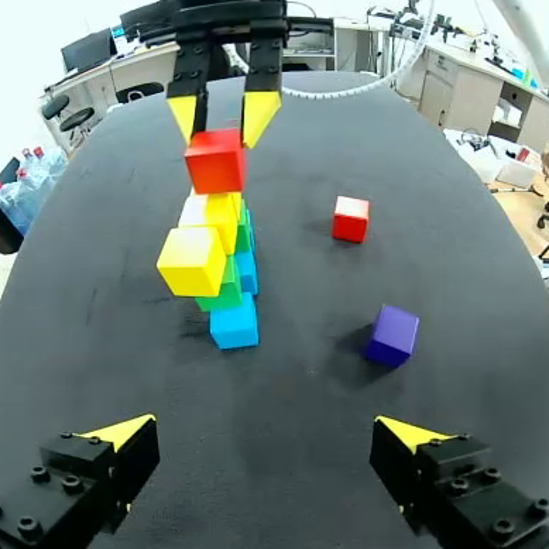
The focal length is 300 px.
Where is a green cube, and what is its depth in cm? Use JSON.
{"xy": [229, 298], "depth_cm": 19.9}
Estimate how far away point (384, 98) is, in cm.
45.1
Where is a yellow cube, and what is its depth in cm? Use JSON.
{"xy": [191, 257], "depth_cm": 15.9}
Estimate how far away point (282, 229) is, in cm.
28.3
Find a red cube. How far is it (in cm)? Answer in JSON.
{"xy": [216, 164], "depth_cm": 15.3}
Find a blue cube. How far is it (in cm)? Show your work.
Location: (232, 326)
Opposite edges: (211, 324), (256, 319)
Size in the image = √((256 - 211)² + (324 - 319)²) = 45 px
Actual size ≈ 3.1 cm
Depth = focal length · actual size / size in the image = 300 · 3.1 / 45 = 20.7 cm
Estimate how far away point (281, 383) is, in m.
0.211
